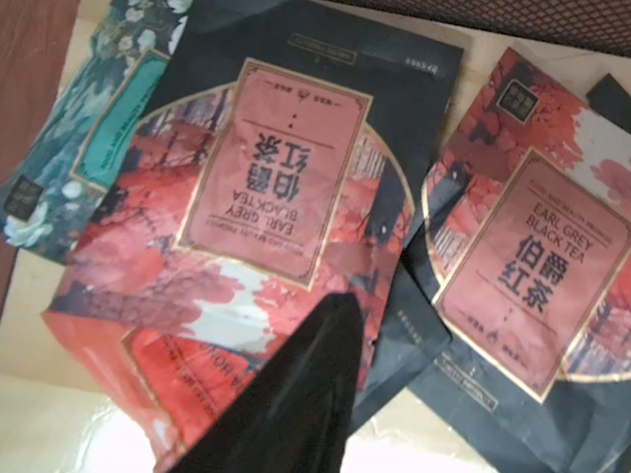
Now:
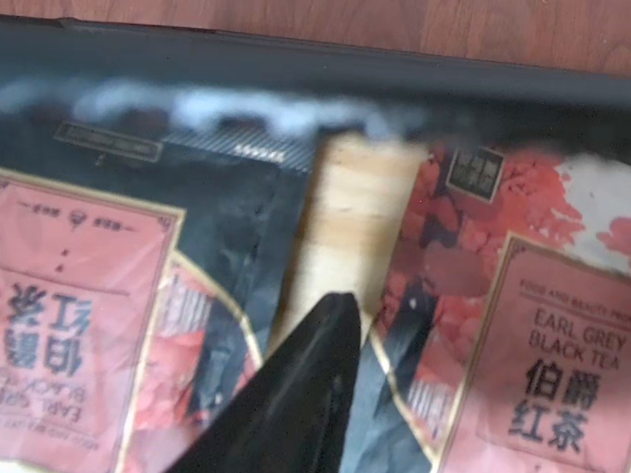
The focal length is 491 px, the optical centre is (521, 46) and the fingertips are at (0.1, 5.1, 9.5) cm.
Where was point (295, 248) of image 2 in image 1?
[436, 136]
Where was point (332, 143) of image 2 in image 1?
[467, 65]
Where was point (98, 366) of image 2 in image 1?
[308, 196]
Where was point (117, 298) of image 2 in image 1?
[326, 150]
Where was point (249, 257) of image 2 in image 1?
[411, 134]
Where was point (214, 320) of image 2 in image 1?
[386, 173]
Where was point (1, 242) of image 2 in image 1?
[251, 106]
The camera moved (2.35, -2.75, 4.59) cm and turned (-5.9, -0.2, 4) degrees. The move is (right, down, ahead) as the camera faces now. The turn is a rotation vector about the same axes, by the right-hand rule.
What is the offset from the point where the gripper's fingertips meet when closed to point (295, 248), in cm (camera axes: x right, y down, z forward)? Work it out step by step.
In image 1: (436, 136)
Lens distortion: small
Without the rotation = (436, 136) rotated by (5.9, 0.2, -4) degrees = (444, 90)
Shift in y = 90 − 248 = -158 px
Pixels from centre = 90 − 46 = 44 px
Depth = (focal length × move down − pixels from centre × move ahead) / shift = (491 × (-2.75) − 44 × 4.59) / (-158) = (-1350.25 − 201.96) / (-158) = -1552.21 / (-158) = 9.8 cm
Right of the camera ≈ -4.5 cm
Down from the camera ≈ 3.8 cm
Offset = (right, down, depth) − fingertips = (-4.5, 3.8, 9.8) − (0.1, 5.1, 9.5) = (-4.6, -1.3, 0.3) cm
Is that point where the fingertips would close? maybe
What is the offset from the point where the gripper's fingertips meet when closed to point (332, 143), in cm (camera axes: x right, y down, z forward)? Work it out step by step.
In image 1: (467, 65)
Lens distortion: small
Without the rotation = (467, 65) rotated by (5.9, 0.2, -4) degrees = (468, 18)
Shift in x = 468 − 332 = 136 px
Pixels from centre = 468 − 521 = -53 px
Depth = (focal length × move right − pixels from centre × move ahead) / shift = (491 × 2.35 − (-53) × 4.59) / 136 = (1153.85 − (-243.27)) / 136 = 1397.12 / 136 = 10.3 cm
Right of the camera = (x − centre x) × depth / focal length = (332 − 521) × 10.3 / 491 = -4.0 cm
Down from the camera = (y − centre y) × depth / focal length = (143 − 46) × 10.3 / 491 = 2.0 cm
Offset = (right, down, depth) − fingertips = (-4.0, 2.0, 10.3) − (0.1, 5.1, 9.5) = (-4.1, -3.1, 0.8) cm
Is that point where the fingertips would close? no
